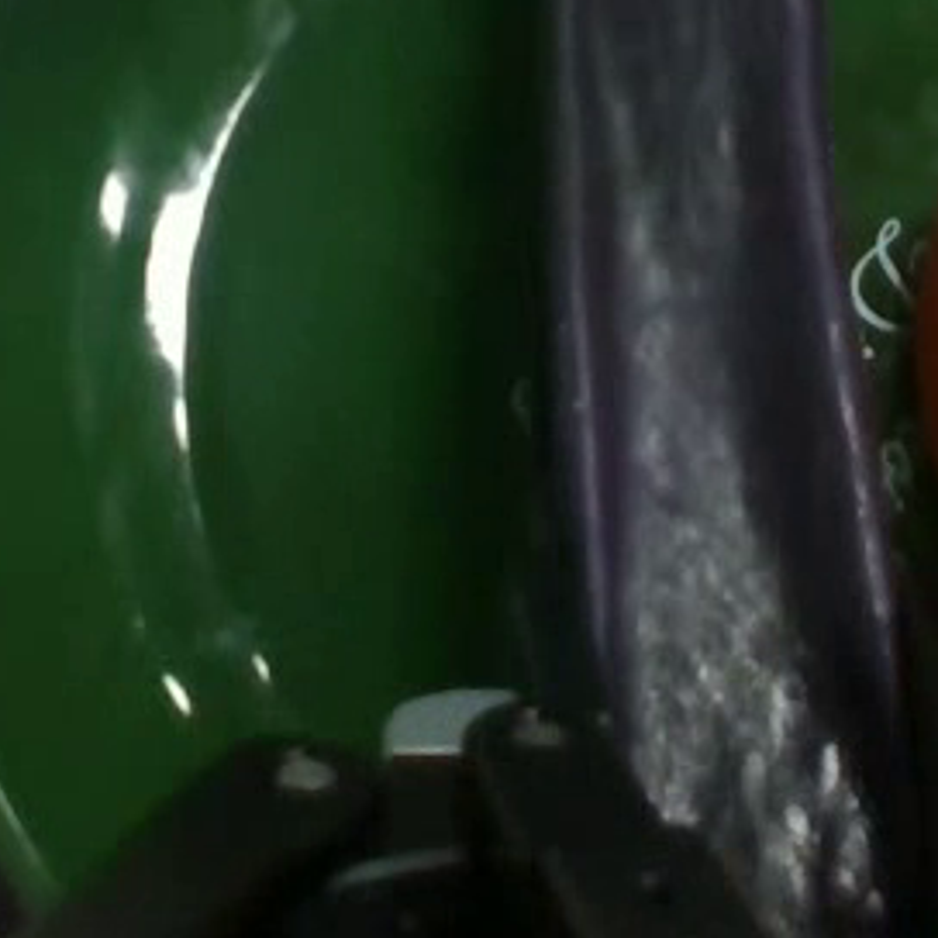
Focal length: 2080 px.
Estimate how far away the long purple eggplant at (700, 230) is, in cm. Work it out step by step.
Physical size ≈ 2.5 cm
Endpoints: (553, 242), (832, 220)
Size in pixels = √((832 - 553)² + (242 - 220)²) = 280 px
Depth = focal length × physical size / size in pixels = 2080 × 2.5 / 280 = 18.6 cm
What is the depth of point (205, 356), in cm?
24.3
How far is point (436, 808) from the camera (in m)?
0.141
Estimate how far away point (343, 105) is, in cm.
25.3
